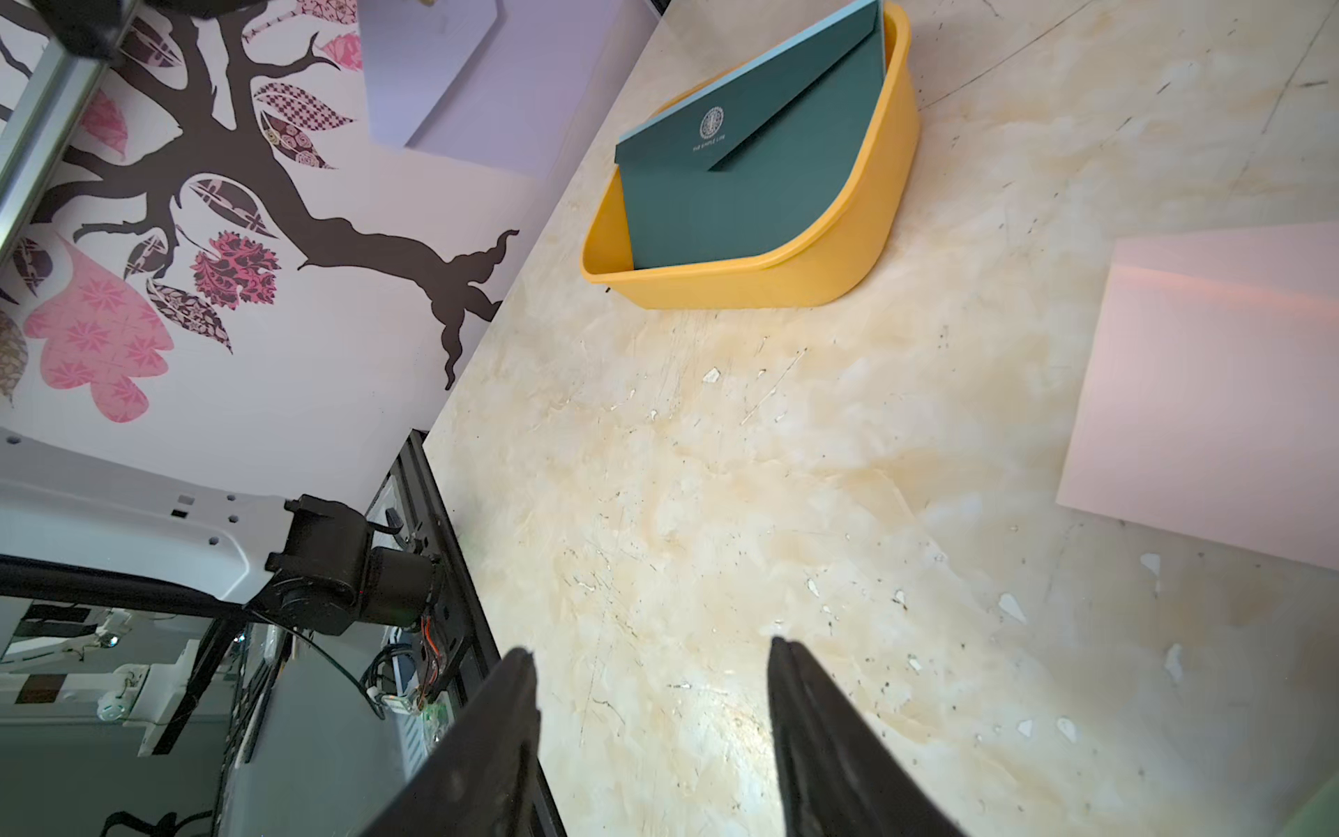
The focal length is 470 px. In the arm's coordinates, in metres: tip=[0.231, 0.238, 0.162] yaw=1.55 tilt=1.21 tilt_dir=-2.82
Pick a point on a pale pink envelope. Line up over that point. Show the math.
Pale pink envelope: pixel (1206, 425)
Spot straight below the gripper: (903, 716)
Offset right in the picture ≈ 0.122 m
Offset up in the picture ≈ 0.075 m
Picture right, in the arm's axes = (cos(yaw), sin(yaw)) = (cos(1.55), sin(1.55)) = (0.021, 1.000)
Picture up, in the arm's axes = (-sin(yaw), cos(yaw)) = (-1.000, 0.021)
Move = offset right × picture right + offset up × picture up = 0.122 × (0.021, 1.000) + 0.075 × (-1.000, 0.021) = (-0.072, 0.124) m
Target = tip + move = (0.231, 0.238) + (-0.072, 0.124) = (0.159, 0.362) m
Distance to move = √((-0.072)² + 0.124²) = 0.143 m
Lined up already (within 0.02 m)? 0.143 ≥ 0.02, so no
